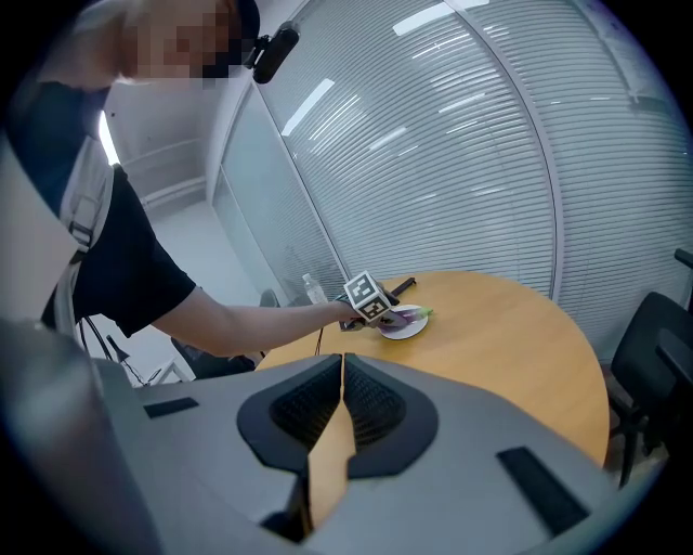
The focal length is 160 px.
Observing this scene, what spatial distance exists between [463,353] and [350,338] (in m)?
0.342

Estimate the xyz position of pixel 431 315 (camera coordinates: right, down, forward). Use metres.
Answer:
(0.254, 0.118, 0.457)

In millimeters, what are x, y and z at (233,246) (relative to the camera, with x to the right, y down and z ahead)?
(-1829, -488, 2295)

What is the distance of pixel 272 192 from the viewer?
1.107 metres

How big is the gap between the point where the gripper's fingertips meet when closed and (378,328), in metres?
0.437

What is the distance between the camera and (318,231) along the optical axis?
1.035m

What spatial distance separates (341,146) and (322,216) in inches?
16.07

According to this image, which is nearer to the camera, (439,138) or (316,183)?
(439,138)

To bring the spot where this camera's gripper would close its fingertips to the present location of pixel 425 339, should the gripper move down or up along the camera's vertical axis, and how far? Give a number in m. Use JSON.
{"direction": "down", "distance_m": 0.111}

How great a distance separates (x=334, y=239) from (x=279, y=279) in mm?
1050

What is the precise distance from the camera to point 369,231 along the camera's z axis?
82.4 centimetres

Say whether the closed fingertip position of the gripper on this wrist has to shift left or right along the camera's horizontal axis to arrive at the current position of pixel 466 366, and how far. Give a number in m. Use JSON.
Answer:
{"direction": "right", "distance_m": 0.252}

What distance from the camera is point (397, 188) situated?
0.631 metres

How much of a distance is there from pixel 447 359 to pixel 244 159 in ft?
6.042

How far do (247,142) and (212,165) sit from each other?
1.064 m

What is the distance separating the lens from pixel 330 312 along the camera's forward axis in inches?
14.19

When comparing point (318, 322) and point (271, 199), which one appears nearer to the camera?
point (318, 322)

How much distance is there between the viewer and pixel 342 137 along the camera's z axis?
2.068 feet

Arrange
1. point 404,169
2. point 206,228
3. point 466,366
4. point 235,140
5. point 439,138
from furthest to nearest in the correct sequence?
point 206,228, point 235,140, point 404,169, point 439,138, point 466,366

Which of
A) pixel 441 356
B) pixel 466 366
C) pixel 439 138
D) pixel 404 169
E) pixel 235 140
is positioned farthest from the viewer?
pixel 235 140

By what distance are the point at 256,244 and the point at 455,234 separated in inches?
73.21

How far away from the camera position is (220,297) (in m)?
2.245

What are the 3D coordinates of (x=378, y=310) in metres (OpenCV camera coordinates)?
(0.069, 0.075, 0.355)

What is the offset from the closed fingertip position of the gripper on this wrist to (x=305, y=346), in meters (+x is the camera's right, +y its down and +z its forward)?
(-0.154, 0.216, 0.491)

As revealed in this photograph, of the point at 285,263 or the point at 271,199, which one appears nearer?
the point at 271,199

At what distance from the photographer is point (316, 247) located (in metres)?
1.126

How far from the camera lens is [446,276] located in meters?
0.604
